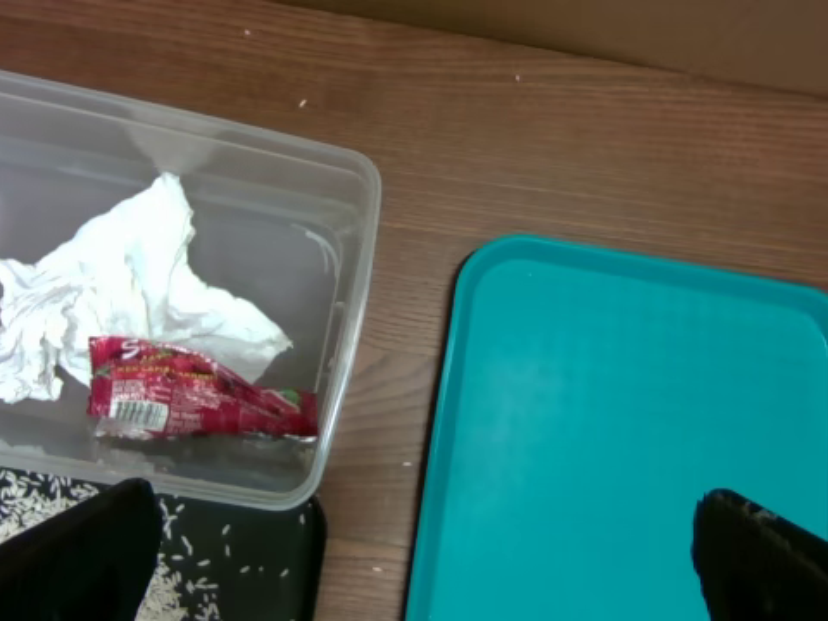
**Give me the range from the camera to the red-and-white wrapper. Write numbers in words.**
Thirty-three centimetres

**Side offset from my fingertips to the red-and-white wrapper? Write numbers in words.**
Fifteen centimetres left

